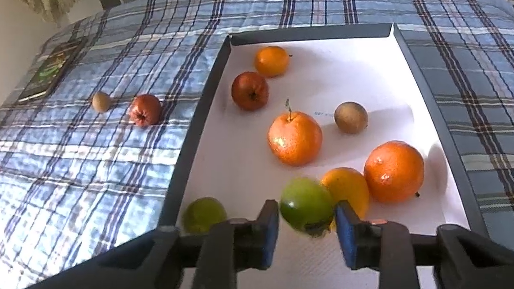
**Going from the bottom of the image toward the top, which do you get to later: the blurred green fruit @ (305, 207) or the brown fruit @ (351, 118)?
A. the blurred green fruit B. the brown fruit**
B

**If the only one of the blurred green fruit @ (305, 207) and the brown fruit @ (351, 118) left unmoved is the one nearest the lens, is the blurred green fruit @ (305, 207) left unmoved?
A. yes B. no**
A

**If fog creeps into the image from the top edge, which of the blurred green fruit @ (305, 207) or the brown fruit @ (351, 118) is swallowed first?
A. the brown fruit B. the blurred green fruit**
A

**Sliding the red fruit @ (249, 90) straight sideways in the image until it meets the brown fruit @ (351, 118), which direction would it travel: left or right?
A. right B. left**
A

